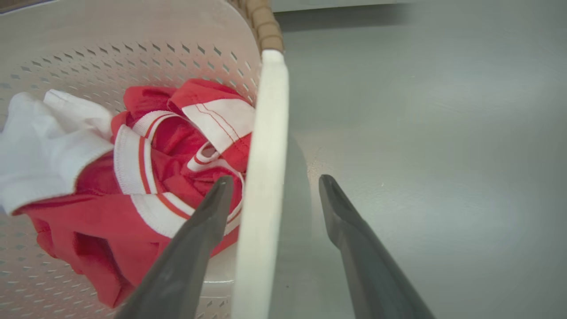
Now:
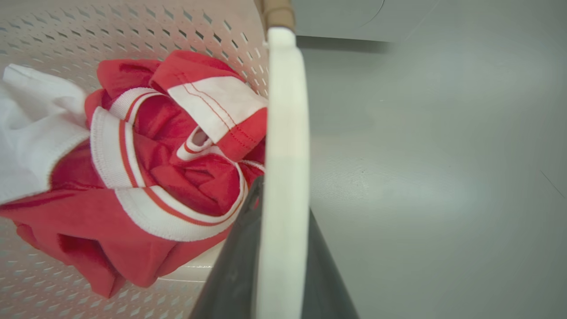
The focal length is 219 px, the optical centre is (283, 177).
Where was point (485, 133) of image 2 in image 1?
[501, 137]
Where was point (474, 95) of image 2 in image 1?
[476, 94]
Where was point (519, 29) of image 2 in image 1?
[509, 17]
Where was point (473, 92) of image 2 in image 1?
[474, 91]
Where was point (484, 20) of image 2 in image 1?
[466, 12]
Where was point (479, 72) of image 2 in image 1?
[475, 67]
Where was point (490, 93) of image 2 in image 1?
[494, 89]
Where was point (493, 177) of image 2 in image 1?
[527, 193]
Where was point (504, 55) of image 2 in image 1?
[499, 46]
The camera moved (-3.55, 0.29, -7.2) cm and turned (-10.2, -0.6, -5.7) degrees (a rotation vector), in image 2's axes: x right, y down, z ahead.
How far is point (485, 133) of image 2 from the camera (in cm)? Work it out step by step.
In image 1: (501, 137)
Lens distortion: too large to triangulate
Depth ≈ 26.1 cm
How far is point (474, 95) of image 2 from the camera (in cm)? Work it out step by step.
In image 1: (476, 94)
Lens distortion: too large to triangulate
Depth ≈ 26.4 cm
